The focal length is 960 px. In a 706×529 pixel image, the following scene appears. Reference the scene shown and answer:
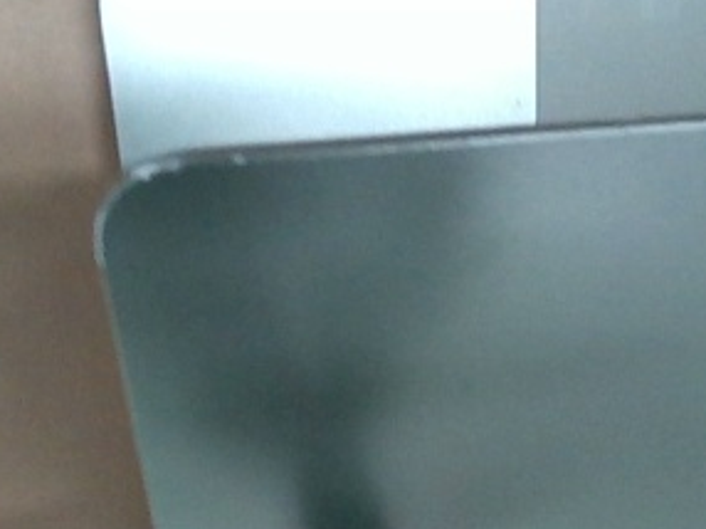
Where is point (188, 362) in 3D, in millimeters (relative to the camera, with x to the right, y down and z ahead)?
(-26, 16, 158)

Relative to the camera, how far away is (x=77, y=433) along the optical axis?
0.202 meters

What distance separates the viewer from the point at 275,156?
146mm

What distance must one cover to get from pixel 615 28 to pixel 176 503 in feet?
0.420

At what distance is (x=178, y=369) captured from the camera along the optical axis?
15.8 cm

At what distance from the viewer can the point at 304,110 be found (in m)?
0.189

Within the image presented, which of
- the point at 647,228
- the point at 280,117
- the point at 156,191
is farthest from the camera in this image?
the point at 280,117

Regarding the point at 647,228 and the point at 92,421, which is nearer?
the point at 647,228

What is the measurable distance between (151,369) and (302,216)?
0.115ft

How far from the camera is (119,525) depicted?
209mm

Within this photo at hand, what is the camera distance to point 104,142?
7.40 inches

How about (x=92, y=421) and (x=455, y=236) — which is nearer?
(x=455, y=236)

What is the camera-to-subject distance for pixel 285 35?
184mm

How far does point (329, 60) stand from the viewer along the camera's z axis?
187mm

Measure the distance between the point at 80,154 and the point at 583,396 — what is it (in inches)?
4.20

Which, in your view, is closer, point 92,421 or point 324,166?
point 324,166

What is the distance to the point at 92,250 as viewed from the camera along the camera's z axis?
19.3cm

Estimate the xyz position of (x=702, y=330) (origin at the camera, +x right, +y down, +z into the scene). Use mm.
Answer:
(67, 13, 179)

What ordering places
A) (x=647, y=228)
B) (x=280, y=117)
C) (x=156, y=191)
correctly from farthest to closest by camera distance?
(x=280, y=117) > (x=647, y=228) > (x=156, y=191)

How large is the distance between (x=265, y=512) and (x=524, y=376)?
0.176 ft

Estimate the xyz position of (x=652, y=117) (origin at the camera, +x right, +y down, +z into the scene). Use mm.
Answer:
(64, -31, 201)

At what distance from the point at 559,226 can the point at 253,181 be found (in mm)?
53

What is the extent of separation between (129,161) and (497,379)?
8.0 cm
